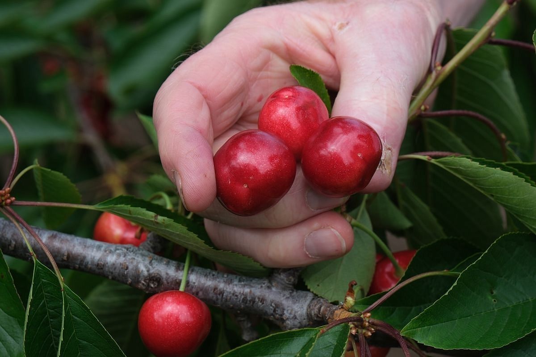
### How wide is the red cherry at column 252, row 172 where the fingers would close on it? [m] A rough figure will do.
Probably around 0.02 m.

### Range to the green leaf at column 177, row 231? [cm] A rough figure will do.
Maybe 26 cm.

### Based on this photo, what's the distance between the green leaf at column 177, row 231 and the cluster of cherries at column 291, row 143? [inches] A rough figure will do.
About 2 in.

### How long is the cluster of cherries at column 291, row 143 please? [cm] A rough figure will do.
Somewhere around 5 cm.

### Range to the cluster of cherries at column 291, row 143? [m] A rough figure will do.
0.26 m, roughly.

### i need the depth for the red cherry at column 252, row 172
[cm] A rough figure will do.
24 cm.

